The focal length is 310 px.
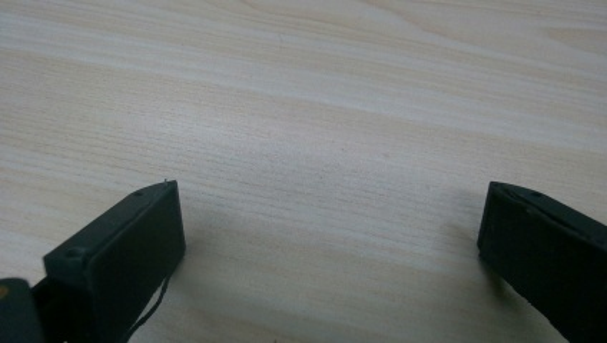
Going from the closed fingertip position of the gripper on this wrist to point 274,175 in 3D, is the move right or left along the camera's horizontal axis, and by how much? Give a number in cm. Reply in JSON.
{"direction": "left", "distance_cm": 1.9}

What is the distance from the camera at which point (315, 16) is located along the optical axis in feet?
0.488

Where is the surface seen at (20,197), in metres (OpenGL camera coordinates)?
(-0.096, -0.009, -0.106)

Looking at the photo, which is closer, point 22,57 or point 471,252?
point 471,252

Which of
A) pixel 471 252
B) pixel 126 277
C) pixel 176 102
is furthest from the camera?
pixel 176 102

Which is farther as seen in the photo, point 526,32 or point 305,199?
point 526,32

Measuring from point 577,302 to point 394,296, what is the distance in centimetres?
4.3

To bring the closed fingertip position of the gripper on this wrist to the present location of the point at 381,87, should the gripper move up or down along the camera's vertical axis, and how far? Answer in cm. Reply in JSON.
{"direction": "up", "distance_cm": 4.1}

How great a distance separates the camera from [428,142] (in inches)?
4.60

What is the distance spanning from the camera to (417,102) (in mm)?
126

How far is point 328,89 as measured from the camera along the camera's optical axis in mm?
128

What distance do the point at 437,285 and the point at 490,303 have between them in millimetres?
16

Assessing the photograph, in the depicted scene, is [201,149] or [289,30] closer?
[201,149]

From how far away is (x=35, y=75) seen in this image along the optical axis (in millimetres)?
131

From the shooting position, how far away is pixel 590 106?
0.125m

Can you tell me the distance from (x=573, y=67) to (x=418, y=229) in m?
0.108

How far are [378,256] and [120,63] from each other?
132 millimetres

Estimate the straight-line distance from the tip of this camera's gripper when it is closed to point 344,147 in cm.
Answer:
1.7

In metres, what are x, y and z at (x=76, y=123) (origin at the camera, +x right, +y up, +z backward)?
(-0.088, 0.018, -0.120)

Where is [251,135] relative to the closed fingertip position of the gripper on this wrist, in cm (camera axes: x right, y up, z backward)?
(-2.8, 2.0, -0.5)

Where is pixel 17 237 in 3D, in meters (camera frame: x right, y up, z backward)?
(-0.091, -0.021, -0.099)

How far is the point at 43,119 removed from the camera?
0.396 ft

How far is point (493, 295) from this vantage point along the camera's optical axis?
0.304ft

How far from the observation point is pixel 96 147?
4.51 inches

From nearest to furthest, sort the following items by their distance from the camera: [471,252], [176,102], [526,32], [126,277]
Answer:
[126,277]
[471,252]
[176,102]
[526,32]

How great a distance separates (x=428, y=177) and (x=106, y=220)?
97mm
